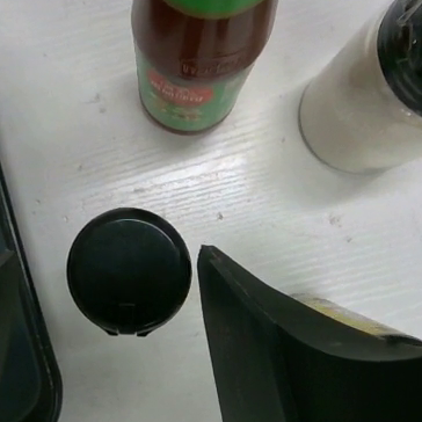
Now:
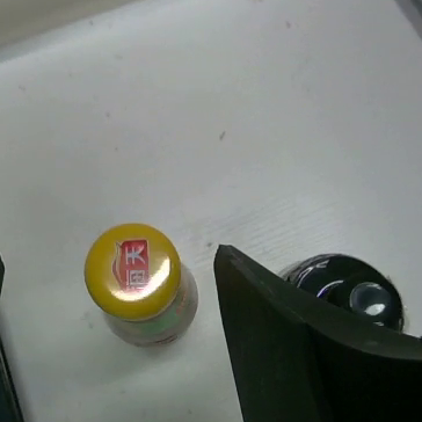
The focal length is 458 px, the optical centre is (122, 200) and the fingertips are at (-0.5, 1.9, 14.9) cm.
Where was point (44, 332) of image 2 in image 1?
[42, 116]
